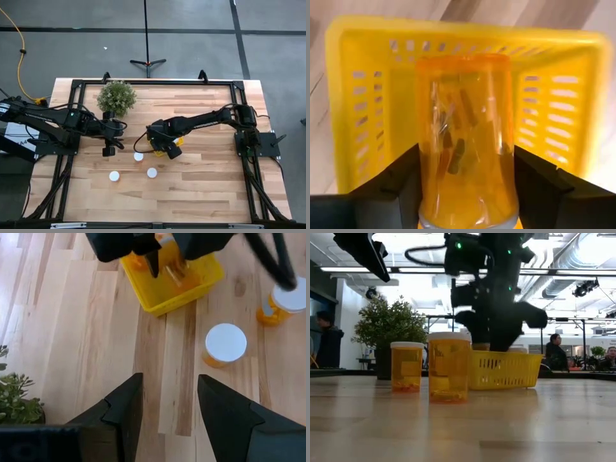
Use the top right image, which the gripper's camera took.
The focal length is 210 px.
(1) Check whether the distance from the camera to the surface at <500, 160> exceeds 4.8 centimetres. (yes/no)
Solution: yes
(2) The surface at <325, 25> vs the orange pill bottle at <465, 133>: how much deeper into the scene is the first?
Solution: Something like 3.9 centimetres.
(3) Work out how far the surface at <541, 81> is from the camera's viewpoint.
Solution: Maybe 13.2 centimetres.
(4) How far is the surface at <469, 154> from me, looking through this camera?
Solution: The surface at <469, 154> sits about 7.7 centimetres away.
(5) Can you tell me which is farther away, the surface at <436, 105> or the surface at <380, 75>?
Solution: The surface at <380, 75>, by depth.
